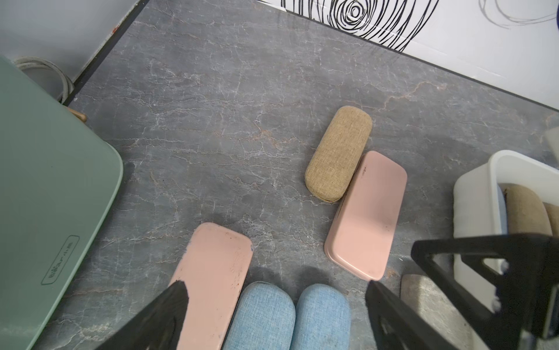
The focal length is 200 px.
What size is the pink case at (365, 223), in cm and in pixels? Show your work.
True size ≈ 16.2 cm
Edges: (349, 271), (389, 159)
Size in pixels = √((389 - 349)² + (271 - 159)²) = 119 px
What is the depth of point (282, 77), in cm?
34.8
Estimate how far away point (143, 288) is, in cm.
21.0
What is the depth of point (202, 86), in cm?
31.2
